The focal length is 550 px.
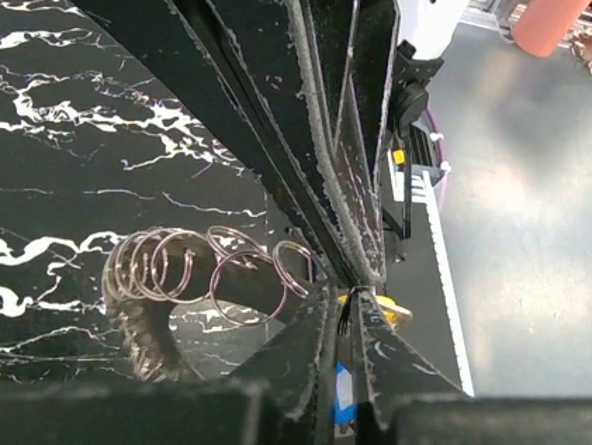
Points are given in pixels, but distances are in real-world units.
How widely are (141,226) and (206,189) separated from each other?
6.6 centimetres

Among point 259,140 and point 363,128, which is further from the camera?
point 363,128

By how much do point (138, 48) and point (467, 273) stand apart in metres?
0.449

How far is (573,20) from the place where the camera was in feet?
2.272

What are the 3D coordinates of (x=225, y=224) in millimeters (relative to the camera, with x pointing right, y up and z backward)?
(-59, -2, -474)

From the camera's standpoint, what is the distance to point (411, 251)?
19.83 inches

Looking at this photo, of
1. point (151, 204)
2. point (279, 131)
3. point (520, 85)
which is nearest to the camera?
point (279, 131)

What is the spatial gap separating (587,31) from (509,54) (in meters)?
0.191

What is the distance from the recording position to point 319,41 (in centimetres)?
13.0

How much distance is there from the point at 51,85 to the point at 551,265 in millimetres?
507

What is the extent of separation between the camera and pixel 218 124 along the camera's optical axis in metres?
0.119

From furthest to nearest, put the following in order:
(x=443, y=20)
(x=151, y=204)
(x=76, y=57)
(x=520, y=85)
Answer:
(x=520, y=85) > (x=76, y=57) > (x=151, y=204) > (x=443, y=20)

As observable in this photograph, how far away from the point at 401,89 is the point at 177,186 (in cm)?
20.7

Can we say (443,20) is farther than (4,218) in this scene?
No

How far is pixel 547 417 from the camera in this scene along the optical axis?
3.1 cm

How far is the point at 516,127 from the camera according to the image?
2.115 ft

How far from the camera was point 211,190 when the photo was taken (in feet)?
1.611

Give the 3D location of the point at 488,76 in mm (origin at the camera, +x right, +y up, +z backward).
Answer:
(248, 188, -686)

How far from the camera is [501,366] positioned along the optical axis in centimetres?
46.1

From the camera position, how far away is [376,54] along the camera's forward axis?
147mm

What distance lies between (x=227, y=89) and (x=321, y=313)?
5.1 centimetres

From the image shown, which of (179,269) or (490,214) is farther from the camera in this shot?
(490,214)

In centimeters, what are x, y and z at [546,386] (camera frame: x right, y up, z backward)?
(22.1, -14.5, -46.1)
